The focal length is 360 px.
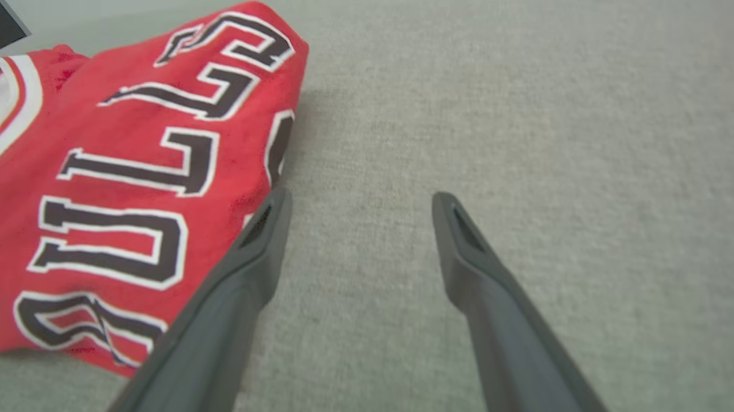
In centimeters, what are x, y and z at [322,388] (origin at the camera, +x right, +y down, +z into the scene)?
(-1.3, 5.3, 10.8)

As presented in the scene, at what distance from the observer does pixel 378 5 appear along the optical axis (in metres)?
0.27

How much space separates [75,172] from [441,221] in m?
0.12

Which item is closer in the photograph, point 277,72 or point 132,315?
point 132,315

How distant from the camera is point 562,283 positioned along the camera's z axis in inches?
4.53

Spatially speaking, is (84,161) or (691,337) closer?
(691,337)

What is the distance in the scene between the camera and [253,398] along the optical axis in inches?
4.30

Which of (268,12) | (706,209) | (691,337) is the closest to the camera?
(691,337)

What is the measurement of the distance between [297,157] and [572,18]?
0.19 metres

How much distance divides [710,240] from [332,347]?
4.97 inches

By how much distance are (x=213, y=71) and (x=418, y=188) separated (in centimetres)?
9.2

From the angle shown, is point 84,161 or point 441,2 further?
point 441,2

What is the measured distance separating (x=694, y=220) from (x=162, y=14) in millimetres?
478

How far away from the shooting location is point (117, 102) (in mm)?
132

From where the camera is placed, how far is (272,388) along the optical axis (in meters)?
0.11

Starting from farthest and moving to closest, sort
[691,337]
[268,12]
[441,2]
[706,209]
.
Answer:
1. [441,2]
2. [268,12]
3. [706,209]
4. [691,337]

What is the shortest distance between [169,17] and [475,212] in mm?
397

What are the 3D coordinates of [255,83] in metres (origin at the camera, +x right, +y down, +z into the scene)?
(-0.044, -0.049, 0.140)

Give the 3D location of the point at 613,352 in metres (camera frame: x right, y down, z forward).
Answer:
(0.069, 0.041, 0.102)

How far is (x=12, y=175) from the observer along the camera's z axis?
12.9 cm

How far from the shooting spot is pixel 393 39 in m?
0.23

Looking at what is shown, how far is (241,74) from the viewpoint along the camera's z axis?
139mm

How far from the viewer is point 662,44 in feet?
0.60
